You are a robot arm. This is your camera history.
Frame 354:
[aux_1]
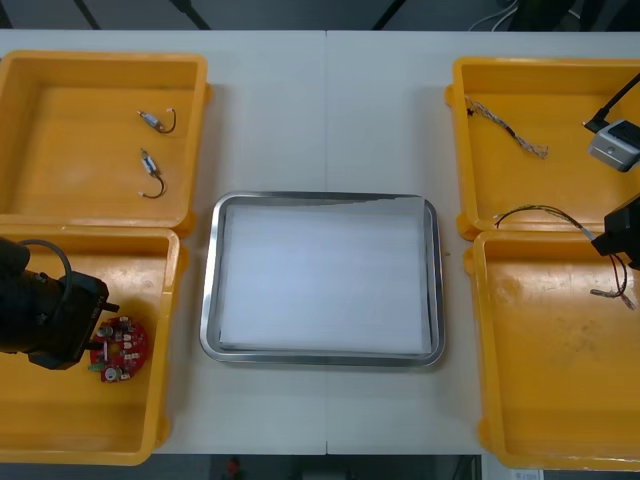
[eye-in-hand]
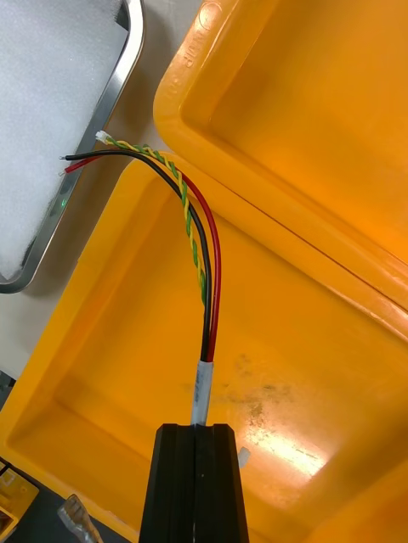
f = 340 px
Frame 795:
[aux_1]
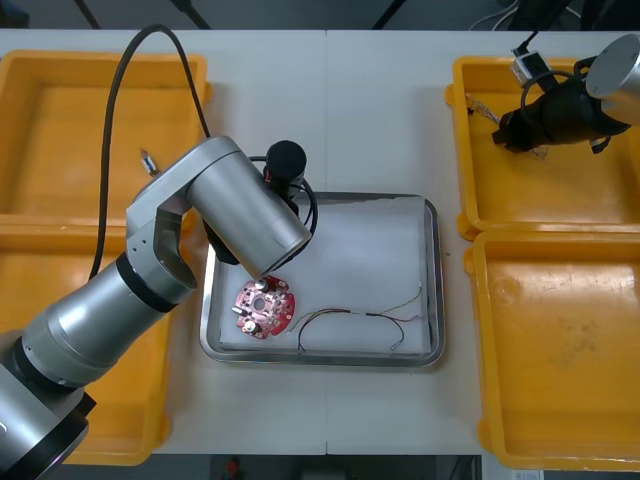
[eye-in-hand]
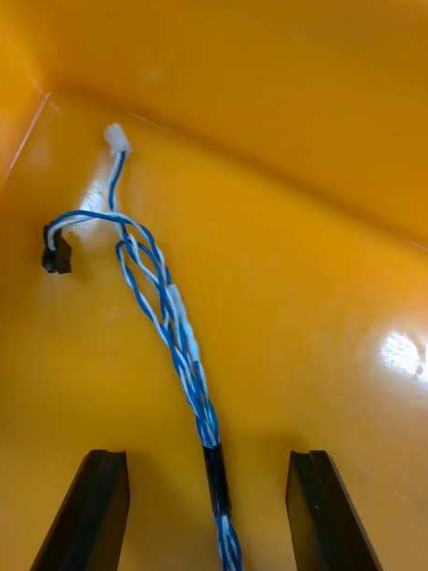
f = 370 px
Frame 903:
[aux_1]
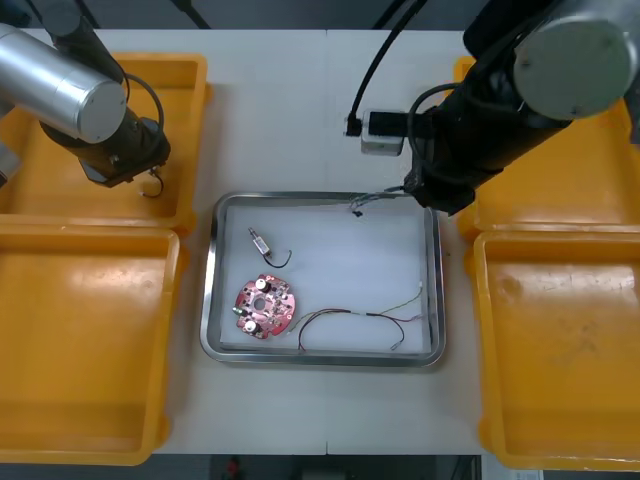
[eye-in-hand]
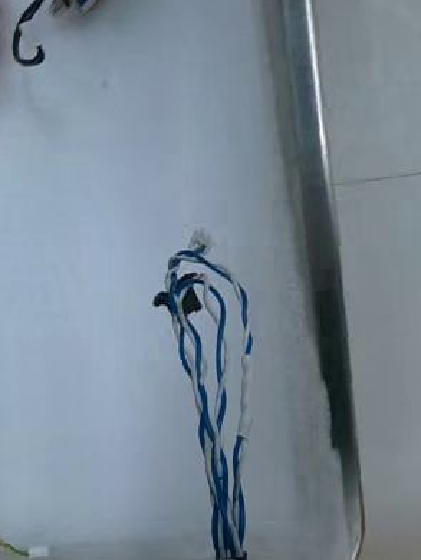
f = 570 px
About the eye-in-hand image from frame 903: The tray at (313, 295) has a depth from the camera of 0.238 m.
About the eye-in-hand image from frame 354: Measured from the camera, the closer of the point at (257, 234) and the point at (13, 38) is the point at (257, 234).
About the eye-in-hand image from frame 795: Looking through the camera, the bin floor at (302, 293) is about 0.107 m away.
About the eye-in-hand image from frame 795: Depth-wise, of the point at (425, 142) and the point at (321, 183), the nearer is the point at (425, 142).
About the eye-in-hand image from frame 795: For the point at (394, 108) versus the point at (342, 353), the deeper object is the point at (342, 353).
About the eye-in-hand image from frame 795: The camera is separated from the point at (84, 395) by 0.106 m.
